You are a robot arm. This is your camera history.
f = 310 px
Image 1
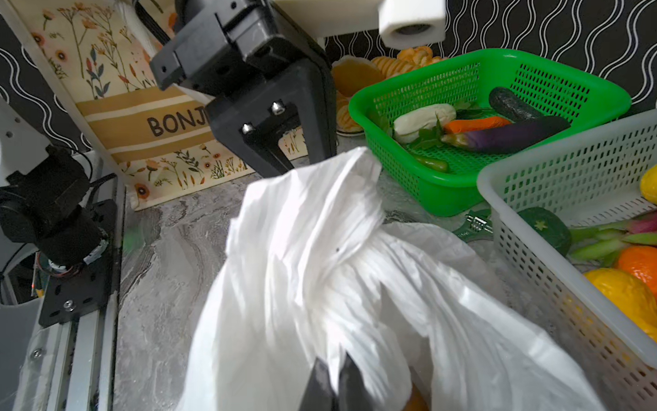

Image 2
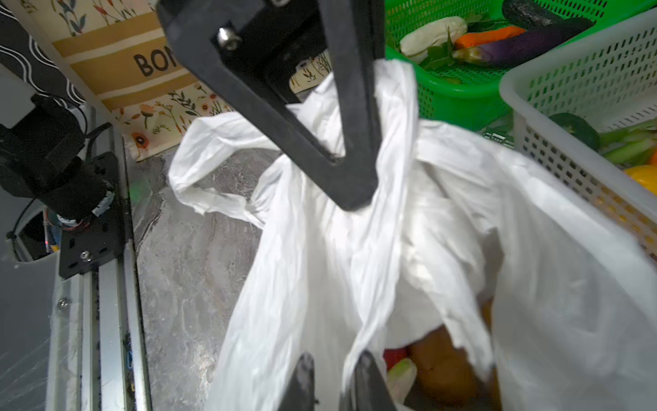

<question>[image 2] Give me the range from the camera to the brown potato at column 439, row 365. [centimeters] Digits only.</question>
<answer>22.5</answer>
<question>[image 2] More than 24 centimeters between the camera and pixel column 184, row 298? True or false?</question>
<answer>true</answer>
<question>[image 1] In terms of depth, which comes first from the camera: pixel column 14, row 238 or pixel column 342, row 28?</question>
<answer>pixel column 342, row 28</answer>
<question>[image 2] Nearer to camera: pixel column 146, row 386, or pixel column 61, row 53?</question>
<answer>pixel column 146, row 386</answer>
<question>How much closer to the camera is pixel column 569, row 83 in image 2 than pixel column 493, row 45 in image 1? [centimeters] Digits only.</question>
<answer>28.7</answer>
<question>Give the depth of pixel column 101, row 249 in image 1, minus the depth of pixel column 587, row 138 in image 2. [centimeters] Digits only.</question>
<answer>12.9</answer>
